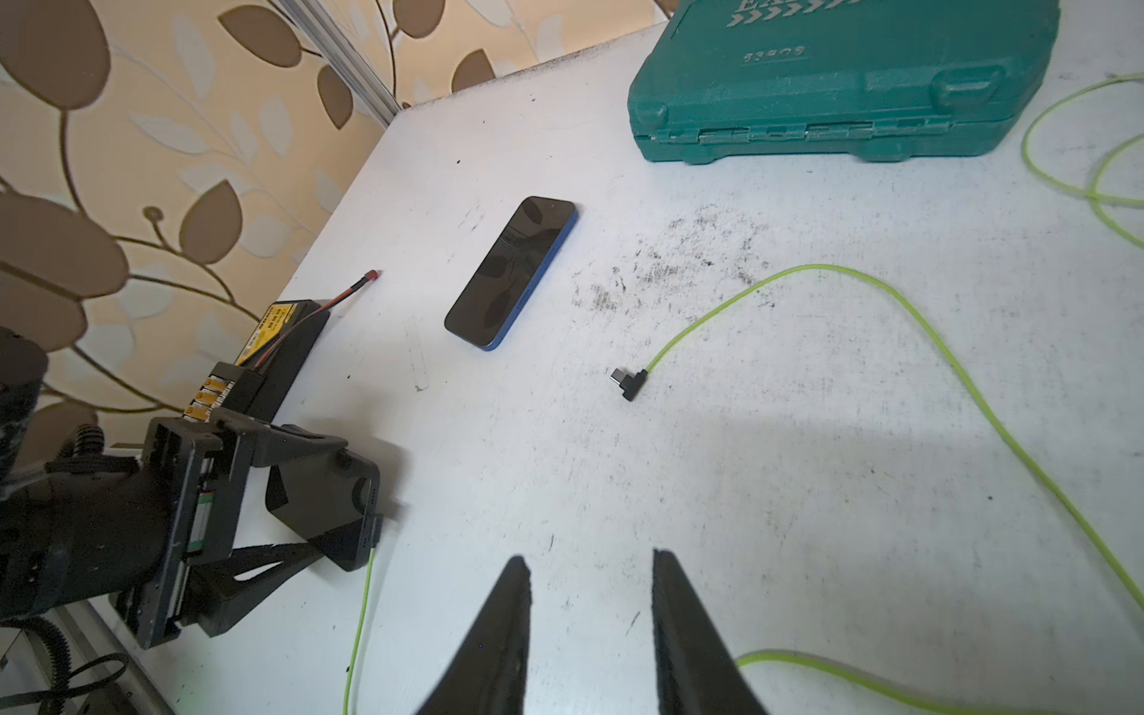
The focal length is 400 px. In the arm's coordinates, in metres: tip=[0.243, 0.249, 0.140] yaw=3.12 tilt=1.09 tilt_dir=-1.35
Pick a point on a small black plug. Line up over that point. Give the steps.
Small black plug: at (373, 525)
Where the gripper would land: (695, 606)
Gap right in the picture: about -0.223 m
Gap up in the picture: about 0.048 m
Picture right, in the arm's axes = (cos(yaw), sin(yaw)) = (cos(3.12), sin(3.12)) = (-1.000, 0.022)
Picture up, in the arm's axes = (-sin(yaw), cos(yaw)) = (-0.022, -1.000)
Move = gap right * picture right + gap up * picture up = -0.223 * (-1.000, 0.022) + 0.048 * (-0.022, -1.000) = (0.222, -0.053) m
Goal = tip + move = (0.243, 0.249) + (0.222, -0.053) = (0.465, 0.196) m
Distance to move = sqrt(0.222^2 + (-0.053)^2) = 0.228 m
Lined up before moving (within 0.02 m)? 0.228 >= 0.02, so no
